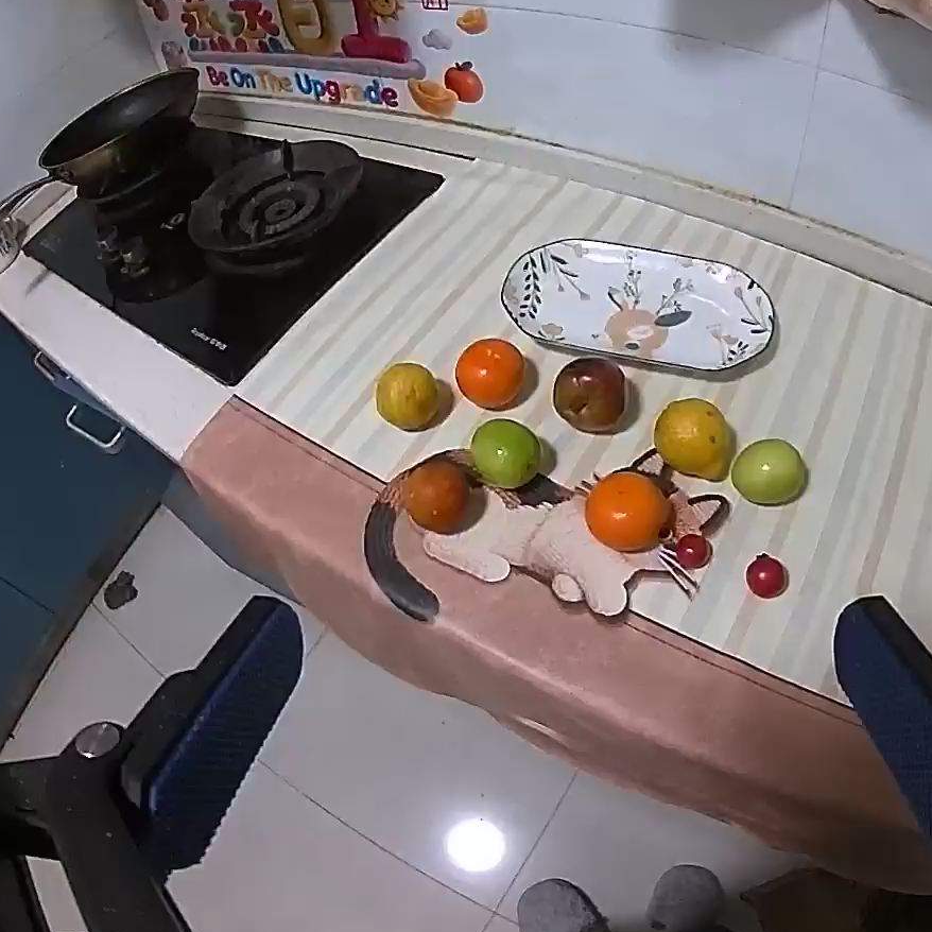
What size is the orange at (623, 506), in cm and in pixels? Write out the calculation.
Actual span ≈ 6.6 cm
Edge pixels: (599, 482), (658, 542)
Apparent span = √((658 − 599)² + (542 − 482)²) = 84 px
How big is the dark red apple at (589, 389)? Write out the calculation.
Actual span ≈ 6.4 cm
Edge pixels: (589, 358), (589, 432)
Apparent span = 432 − 358 = 74 px
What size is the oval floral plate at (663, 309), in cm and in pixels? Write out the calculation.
Actual span ≈ 28.2 cm
Edge pixels: (504, 279), (772, 329)
Apparent span = √((772 − 504)² + (329 − 279)²) = 273 px
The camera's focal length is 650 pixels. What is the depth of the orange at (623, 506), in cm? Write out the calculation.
Distance from the camera = focal length × actual span ÷ apparent span = 650 × 6.6 ÷ 84 = 51.1 cm
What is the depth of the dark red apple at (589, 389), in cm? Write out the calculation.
Distance from the camera = focal length × actual span ÷ apparent span = 650 × 6.4 ÷ 74 = 56.2 cm
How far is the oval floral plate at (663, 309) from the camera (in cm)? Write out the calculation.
Distance from the camera = focal length × actual span ÷ apparent span = 650 × 28.2 ÷ 273 = 67.1 cm
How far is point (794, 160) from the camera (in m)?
0.659
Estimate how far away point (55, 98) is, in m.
0.859
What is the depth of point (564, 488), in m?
0.558
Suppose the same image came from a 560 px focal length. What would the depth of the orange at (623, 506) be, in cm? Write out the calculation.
Distance from the camera = focal length × actual span ÷ apparent span = 560 × 6.6 ÷ 84 = 44.0 cm
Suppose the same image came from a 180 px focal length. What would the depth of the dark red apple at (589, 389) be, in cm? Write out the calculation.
Distance from the camera = focal length × actual span ÷ apparent span = 180 × 6.4 ÷ 74 = 15.6 cm
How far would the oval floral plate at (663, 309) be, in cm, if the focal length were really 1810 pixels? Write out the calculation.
Distance from the camera = focal length × actual span ÷ apparent span = 1810 × 28.2 ÷ 273 = 187.0 cm
